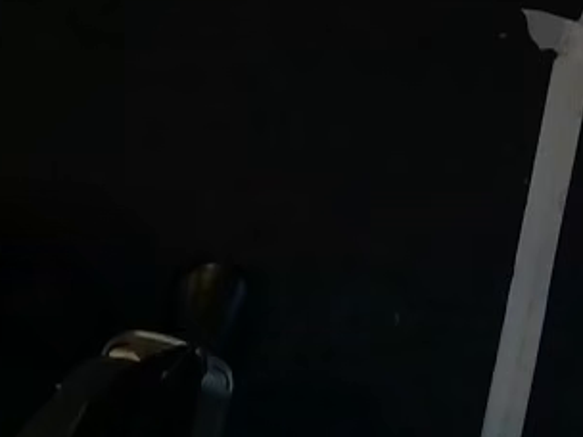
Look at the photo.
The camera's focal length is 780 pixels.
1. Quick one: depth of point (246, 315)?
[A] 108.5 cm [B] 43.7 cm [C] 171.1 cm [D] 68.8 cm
D
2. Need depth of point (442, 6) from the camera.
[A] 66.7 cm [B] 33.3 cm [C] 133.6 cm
A
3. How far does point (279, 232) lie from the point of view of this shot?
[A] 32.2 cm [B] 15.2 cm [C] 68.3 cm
C
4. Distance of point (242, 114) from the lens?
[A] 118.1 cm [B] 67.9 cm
B
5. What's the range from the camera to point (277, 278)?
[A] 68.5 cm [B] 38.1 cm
A
